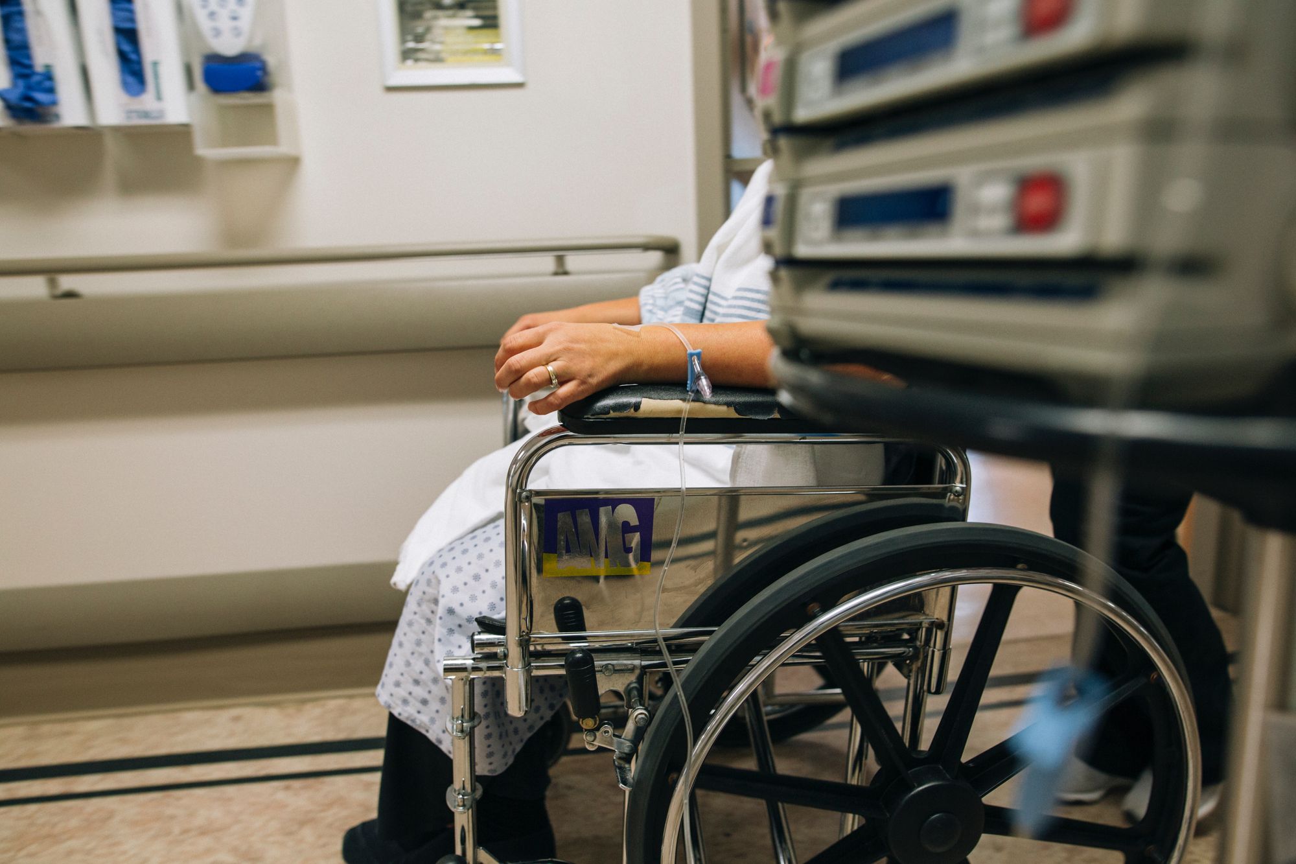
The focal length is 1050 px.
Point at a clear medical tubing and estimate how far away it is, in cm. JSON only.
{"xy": [705, 389], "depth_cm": 104.4}
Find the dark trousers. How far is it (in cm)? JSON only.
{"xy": [1173, 608], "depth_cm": 150.9}
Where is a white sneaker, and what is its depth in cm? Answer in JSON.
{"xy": [1145, 794], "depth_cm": 153.7}
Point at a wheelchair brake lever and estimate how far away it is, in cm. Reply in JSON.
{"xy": [624, 738], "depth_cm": 107.5}
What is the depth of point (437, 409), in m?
2.036
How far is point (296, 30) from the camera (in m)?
1.880
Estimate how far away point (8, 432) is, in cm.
195.8
